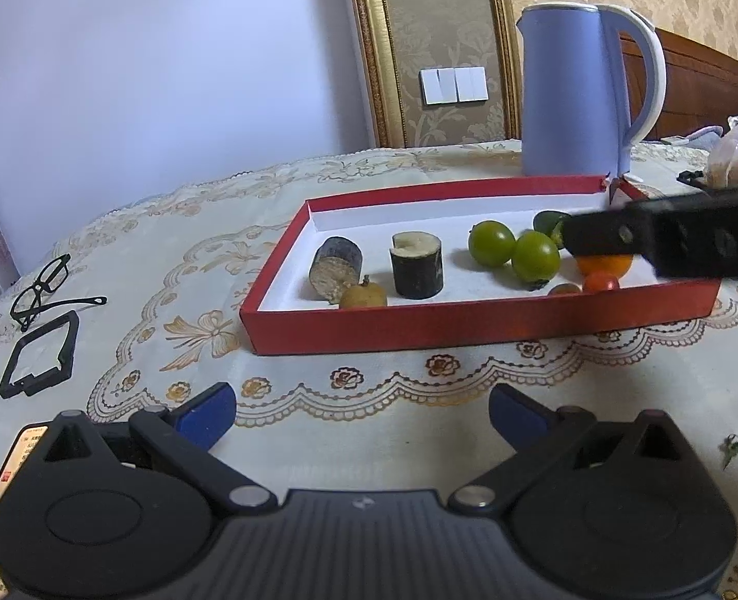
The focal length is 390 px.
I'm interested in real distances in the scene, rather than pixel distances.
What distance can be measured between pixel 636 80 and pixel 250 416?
131.4 centimetres

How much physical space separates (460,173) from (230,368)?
395 millimetres

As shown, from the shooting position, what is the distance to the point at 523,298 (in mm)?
189

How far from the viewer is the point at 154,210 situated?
0.591 m

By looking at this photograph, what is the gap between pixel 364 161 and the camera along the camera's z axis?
0.615 meters

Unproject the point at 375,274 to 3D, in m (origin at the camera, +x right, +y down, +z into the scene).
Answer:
(0.005, -0.019, 0.292)

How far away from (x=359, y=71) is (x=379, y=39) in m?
0.114

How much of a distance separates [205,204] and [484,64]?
29.84 inches

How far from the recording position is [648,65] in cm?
27.7

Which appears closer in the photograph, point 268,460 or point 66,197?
point 268,460

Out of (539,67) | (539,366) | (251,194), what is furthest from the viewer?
(251,194)

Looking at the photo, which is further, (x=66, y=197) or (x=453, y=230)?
(x=66, y=197)

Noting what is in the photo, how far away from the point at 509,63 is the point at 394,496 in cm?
104.8

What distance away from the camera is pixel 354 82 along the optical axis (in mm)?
874

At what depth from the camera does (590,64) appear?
0.319m

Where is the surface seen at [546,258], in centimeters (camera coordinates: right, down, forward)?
(11.8, -2.7, 23.6)

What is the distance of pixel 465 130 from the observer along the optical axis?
2.952 feet

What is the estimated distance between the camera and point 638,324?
0.641ft

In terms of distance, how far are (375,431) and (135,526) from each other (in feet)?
0.452

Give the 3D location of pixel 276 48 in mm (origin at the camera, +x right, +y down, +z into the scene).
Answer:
(-228, -625, 791)

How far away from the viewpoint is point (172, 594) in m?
0.036

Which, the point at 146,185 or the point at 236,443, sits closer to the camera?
the point at 236,443

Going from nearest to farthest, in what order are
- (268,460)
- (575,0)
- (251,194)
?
(268,460) → (251,194) → (575,0)
